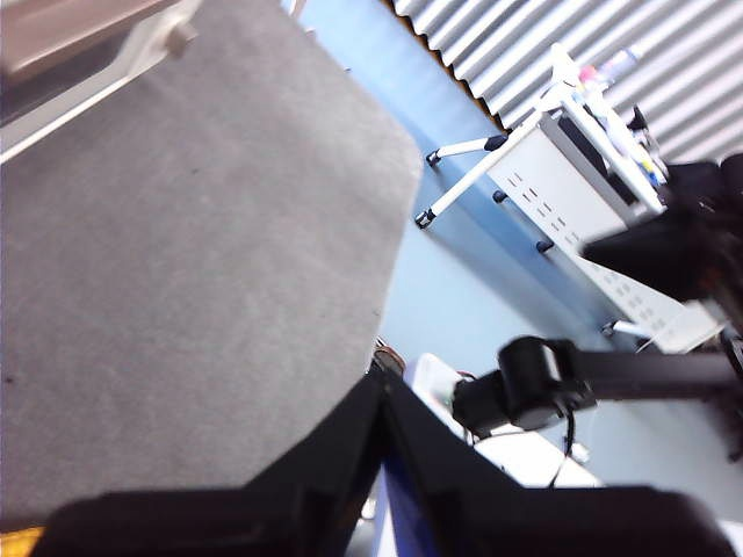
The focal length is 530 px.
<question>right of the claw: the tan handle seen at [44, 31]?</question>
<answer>no</answer>
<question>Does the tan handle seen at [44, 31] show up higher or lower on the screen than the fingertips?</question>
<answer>higher</answer>
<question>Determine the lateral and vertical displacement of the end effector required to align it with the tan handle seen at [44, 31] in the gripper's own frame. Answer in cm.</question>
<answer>14.0 to the left; 9.1 up</answer>
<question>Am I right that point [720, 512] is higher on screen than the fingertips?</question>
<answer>no</answer>
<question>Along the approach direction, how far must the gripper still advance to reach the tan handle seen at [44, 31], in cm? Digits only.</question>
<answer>13.5</answer>
